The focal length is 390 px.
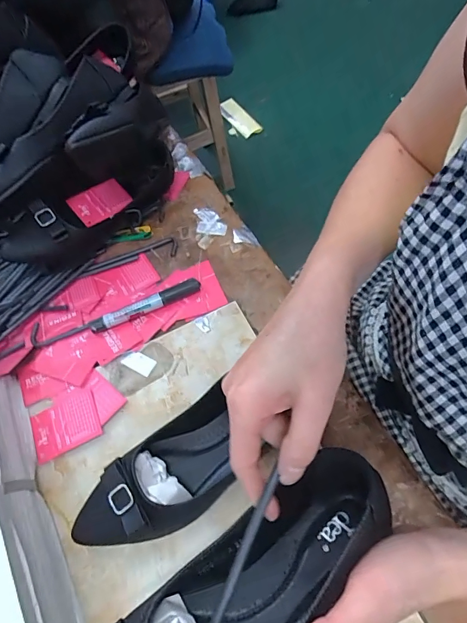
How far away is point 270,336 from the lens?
25.2 cm

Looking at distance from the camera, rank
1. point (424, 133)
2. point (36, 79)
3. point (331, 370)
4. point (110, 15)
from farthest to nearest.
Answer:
point (110, 15)
point (36, 79)
point (424, 133)
point (331, 370)

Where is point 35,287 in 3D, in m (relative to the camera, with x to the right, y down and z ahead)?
(-0.252, -0.030, 0.496)

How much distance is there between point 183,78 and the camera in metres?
1.089

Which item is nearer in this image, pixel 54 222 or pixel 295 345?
pixel 295 345

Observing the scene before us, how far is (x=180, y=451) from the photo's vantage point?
1.252 feet

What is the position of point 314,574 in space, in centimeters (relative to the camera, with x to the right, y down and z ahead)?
(5.4, 17.7, 26.1)

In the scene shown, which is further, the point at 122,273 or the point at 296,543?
the point at 122,273

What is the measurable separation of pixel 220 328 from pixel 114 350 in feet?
0.409

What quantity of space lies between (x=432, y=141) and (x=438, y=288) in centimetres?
18.0

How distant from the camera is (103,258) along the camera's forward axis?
52.1 centimetres

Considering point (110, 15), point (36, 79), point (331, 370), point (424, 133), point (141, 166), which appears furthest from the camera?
point (110, 15)

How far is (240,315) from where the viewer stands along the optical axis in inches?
18.07

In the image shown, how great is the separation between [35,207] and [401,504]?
1.625ft

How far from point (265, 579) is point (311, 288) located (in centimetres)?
20.0

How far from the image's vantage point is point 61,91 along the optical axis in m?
0.457

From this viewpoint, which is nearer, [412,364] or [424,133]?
[412,364]

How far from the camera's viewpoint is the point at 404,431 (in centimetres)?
39.5

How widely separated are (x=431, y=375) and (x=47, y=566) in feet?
1.164

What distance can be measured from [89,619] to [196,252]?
40.0cm

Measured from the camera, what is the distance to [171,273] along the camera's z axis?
19.92 inches

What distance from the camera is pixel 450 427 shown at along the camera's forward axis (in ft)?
0.938

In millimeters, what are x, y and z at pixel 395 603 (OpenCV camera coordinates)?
(91, 165, 218)
